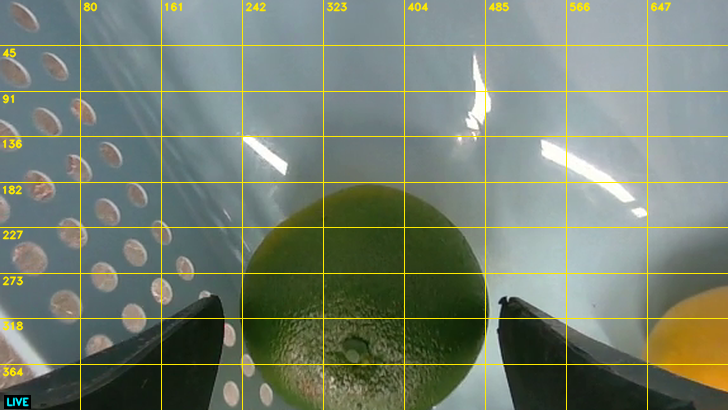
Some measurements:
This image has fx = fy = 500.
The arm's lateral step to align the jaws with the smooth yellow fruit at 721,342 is 10 cm right.
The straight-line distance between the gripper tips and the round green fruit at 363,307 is 2 cm.
